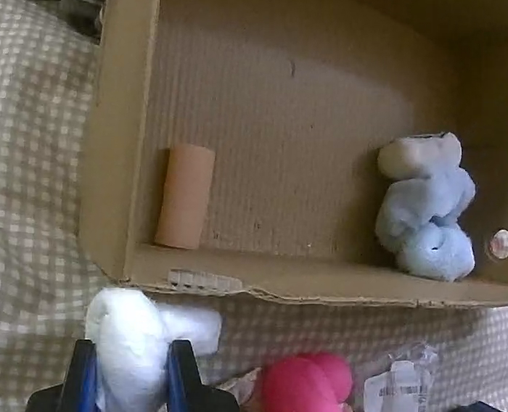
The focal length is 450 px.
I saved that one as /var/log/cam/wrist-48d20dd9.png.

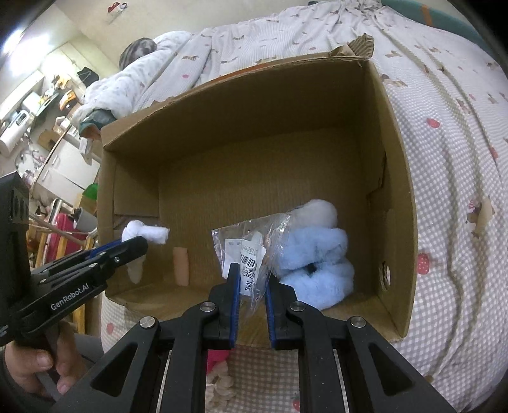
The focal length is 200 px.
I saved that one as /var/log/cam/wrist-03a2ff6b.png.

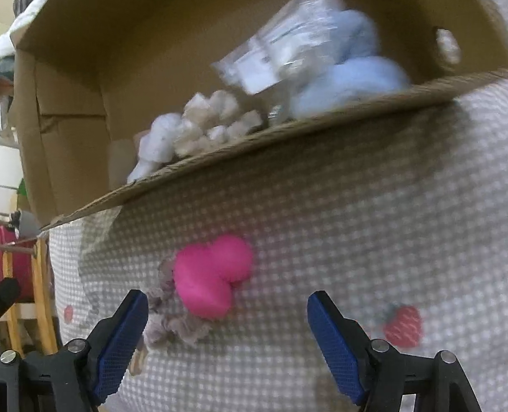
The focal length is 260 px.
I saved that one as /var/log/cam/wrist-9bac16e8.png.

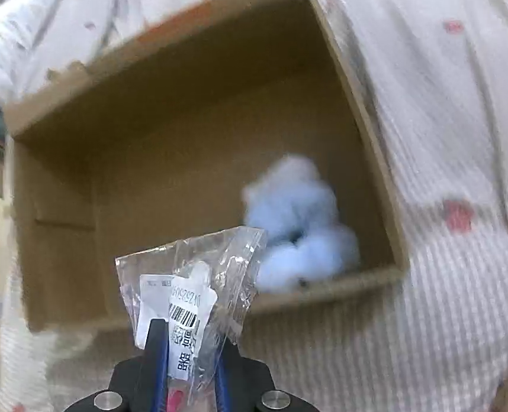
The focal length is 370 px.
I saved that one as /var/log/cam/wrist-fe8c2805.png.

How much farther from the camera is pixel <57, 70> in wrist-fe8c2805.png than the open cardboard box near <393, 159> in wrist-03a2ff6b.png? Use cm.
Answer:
50.6 centimeters
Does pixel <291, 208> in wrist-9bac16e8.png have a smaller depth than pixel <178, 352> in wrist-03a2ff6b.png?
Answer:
Nope
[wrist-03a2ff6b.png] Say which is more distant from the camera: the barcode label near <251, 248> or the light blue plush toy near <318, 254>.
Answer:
The light blue plush toy
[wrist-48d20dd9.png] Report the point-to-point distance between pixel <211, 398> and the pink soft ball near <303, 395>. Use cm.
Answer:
10.6 centimeters
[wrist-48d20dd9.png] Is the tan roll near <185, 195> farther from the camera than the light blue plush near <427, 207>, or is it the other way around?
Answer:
The light blue plush
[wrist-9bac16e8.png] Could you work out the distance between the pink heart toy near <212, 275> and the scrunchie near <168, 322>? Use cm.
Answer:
5.9 centimeters
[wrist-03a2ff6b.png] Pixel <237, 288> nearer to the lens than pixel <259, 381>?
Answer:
Yep
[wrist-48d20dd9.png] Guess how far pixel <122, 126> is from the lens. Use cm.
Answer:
13.0 centimeters
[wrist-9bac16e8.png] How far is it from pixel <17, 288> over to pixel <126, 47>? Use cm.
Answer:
24.3 centimeters
